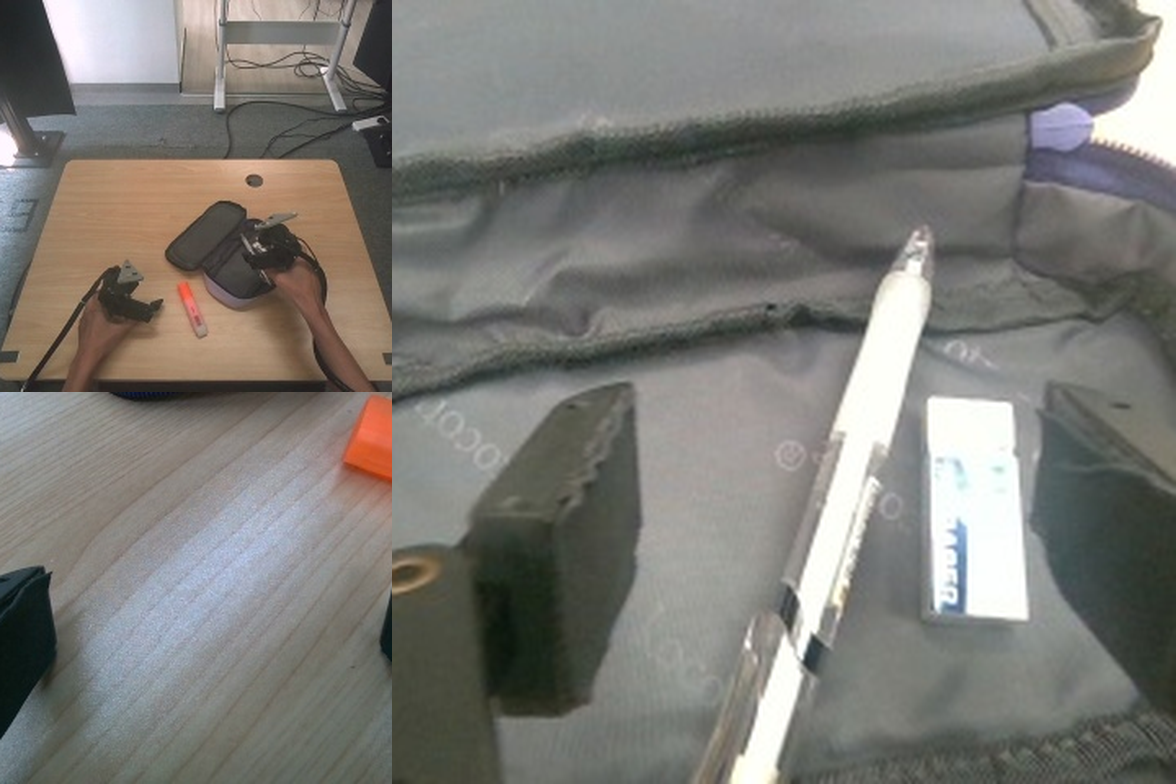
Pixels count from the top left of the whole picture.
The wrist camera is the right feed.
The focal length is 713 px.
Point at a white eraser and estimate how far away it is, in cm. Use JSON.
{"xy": [975, 504], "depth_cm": 13.4}
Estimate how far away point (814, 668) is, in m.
0.120
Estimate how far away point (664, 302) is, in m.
0.160
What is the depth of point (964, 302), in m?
0.162
